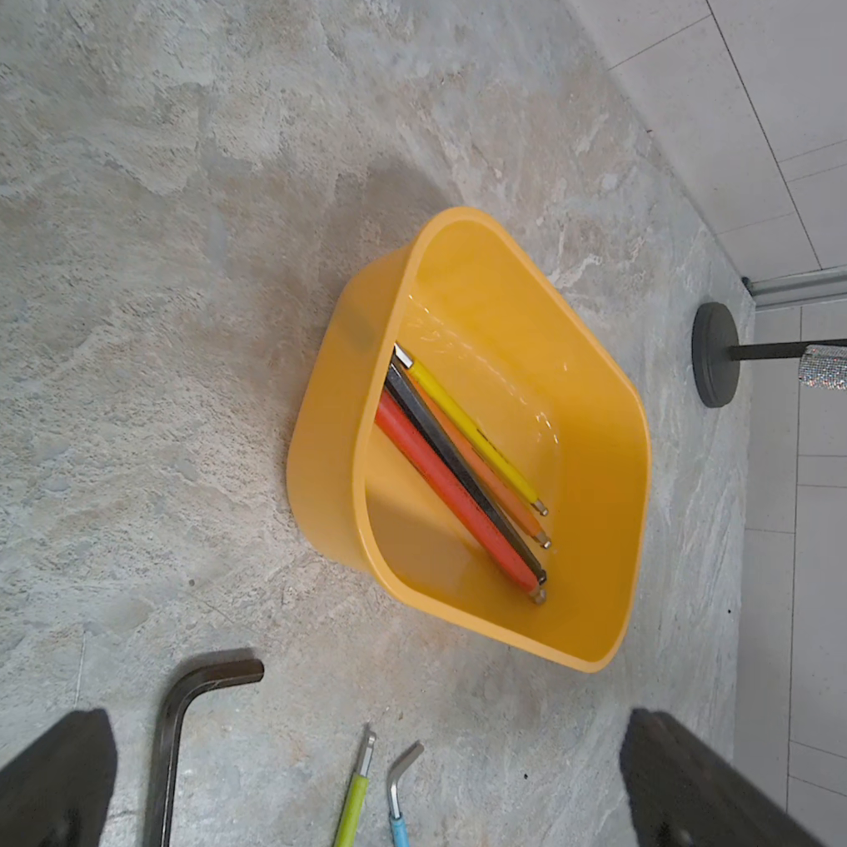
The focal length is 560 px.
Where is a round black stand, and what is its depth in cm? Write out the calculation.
Pixel: (713, 321)
Edges: (716, 302), (716, 407)
Apparent size = 407 − 302 = 105 px
True size ≈ 10.9 cm
Distance from the camera = focal length × true size / apparent size = 560 × 10.9 / 105 = 58.1 cm
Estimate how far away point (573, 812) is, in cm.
40.9
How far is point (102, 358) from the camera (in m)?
0.198
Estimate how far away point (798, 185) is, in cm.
59.6
